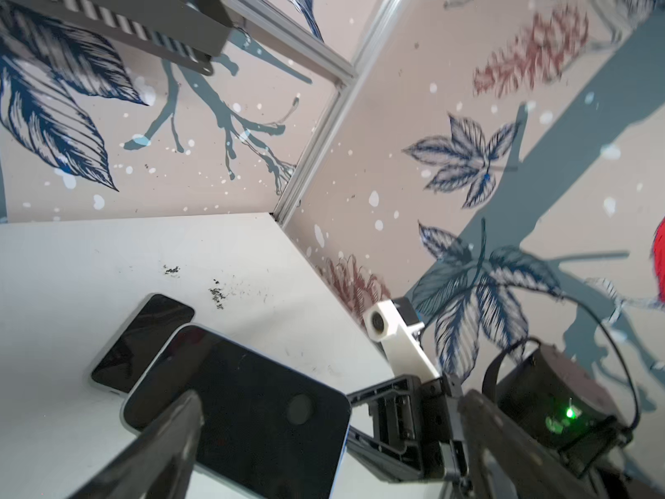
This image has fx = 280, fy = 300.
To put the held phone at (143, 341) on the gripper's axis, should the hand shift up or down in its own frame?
down
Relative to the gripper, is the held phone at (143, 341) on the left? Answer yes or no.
yes
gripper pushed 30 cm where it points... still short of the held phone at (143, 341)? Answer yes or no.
no
